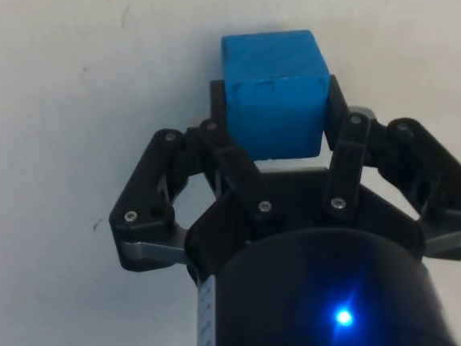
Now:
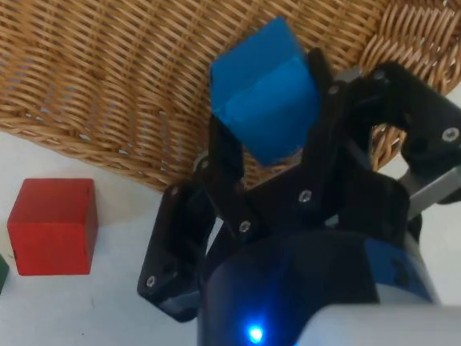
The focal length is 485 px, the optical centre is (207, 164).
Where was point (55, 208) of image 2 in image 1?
out of view
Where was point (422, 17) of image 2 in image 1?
out of view
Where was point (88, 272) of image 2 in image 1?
out of view
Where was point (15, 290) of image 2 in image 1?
out of view
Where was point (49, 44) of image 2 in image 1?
out of view
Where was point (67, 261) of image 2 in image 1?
out of view
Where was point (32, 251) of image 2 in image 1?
out of view
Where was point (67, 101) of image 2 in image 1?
out of view
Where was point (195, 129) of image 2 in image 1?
out of view
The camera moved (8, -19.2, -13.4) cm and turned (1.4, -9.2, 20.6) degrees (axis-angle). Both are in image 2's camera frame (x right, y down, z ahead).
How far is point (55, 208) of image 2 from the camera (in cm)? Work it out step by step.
Same point in image 1: out of view, so can't triangulate
Estimated depth ≈ 33.1 cm
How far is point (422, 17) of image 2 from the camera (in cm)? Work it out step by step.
Same point in image 1: out of view, so can't triangulate
Estimated depth ≈ 27.2 cm
